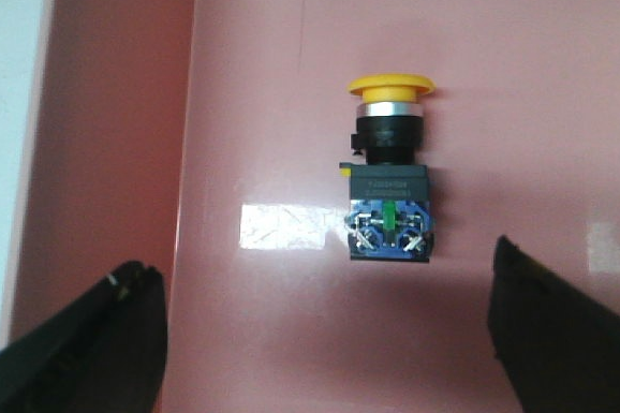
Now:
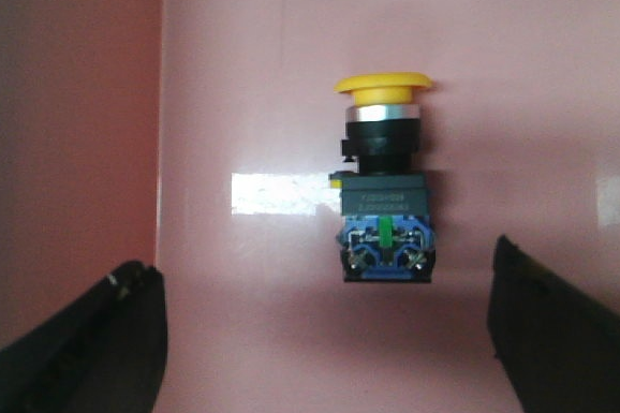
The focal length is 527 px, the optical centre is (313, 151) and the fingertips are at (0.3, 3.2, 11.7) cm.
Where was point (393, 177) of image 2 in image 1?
[397, 167]
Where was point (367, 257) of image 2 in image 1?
[371, 239]
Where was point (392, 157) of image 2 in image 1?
[396, 149]
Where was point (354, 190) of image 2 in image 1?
[362, 177]
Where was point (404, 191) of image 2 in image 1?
[407, 179]
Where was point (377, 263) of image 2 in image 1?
[380, 244]
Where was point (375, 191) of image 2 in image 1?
[381, 179]
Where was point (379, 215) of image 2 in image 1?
[383, 200]
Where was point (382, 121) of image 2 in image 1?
[389, 116]
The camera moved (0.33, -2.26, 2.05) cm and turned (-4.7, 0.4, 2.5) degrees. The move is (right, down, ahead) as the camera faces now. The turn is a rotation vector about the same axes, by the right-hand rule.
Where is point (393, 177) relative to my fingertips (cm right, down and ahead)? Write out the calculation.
In image 1: (397, 167)
Lens distortion: small
Without the rotation = (397, 167) rotated by (4.7, -0.4, -2.5) degrees = (393, 120)
Parallax in y = 120 - 177 = -57 px
Pixels from centre = 120 - 151 = -31 px
Depth = (focal length · move down - pixels from centre · move ahead) / parallax = (527 · (-2.26) - (-31) · 2.05) / (-57) = (-1191.02 - (-63.55)) / (-57) = -1127.47 / (-57) = 19.8 cm
Right of the camera = (x - centre x) · depth / focal length = (393 - 313) · 19.8 / 527 = 3.0 cm
Down from the camera = (y - centre y) · depth / focal length = (177 - 151) · 19.8 / 527 = 1.0 cm
Offset = (right, down, depth) - fingertips = (3.0, 1.0, 19.8) - (0.3, 3.2, 11.7) = (2.7, -2.2, 8.1) cm
Between the fingers? no
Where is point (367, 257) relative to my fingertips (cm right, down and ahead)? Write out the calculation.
In image 1: (371, 239)
Lens distortion: small
Without the rotation = (371, 239) rotated by (4.7, -0.4, -2.5) degrees = (370, 193)
Parallax in y = 193 - 257 = -64 px
Pixels from centre = 193 - 151 = 42 px
Depth = (focal length · move down - pixels from centre · move ahead) / parallax = (527 · (-2.26) - 42 · 2.05) / (-64) = (-1191.02 - 86.1) / (-64) = -1277.12 / (-64) = 20.0 cm
Right of the camera = (x - centre x) · depth / focal length = (367 - 313) · 20.0 / 527 = 2.0 cm
Down from the camera = (y - centre y) · depth / focal length = (257 - 151) · 20.0 / 527 = 4.0 cm
Offset = (right, down, depth) - fingertips = (2.0, 4.0, 20.0) - (0.3, 3.2, 11.7) = (1.7, 0.8, 8.3) cm
Between the fingers? no
